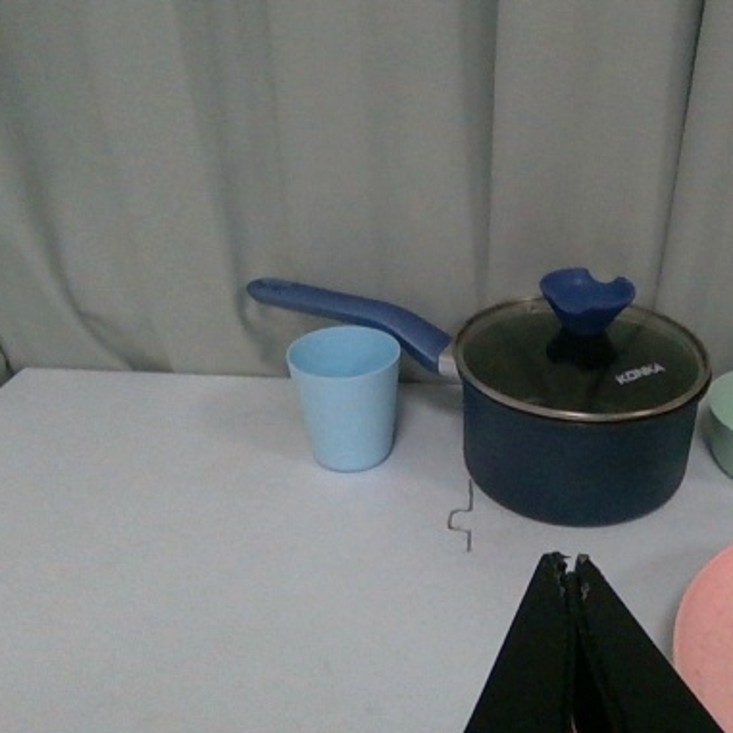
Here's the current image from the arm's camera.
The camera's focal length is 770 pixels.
**Question:** open gripper how much for the blue cup?
[1] 2.5 in
[2] 1.6 in
**Answer:** [1] 2.5 in

**Question:** Figure out the length of the blue cup.
[1] 4.1 in
[2] 2.4 in
**Answer:** [1] 4.1 in

**Question:** Report the depth value at the blue cup.
[1] 11.1 in
[2] 21.0 in
[3] 39.7 in
[4] 75.3 in
**Answer:** [2] 21.0 in

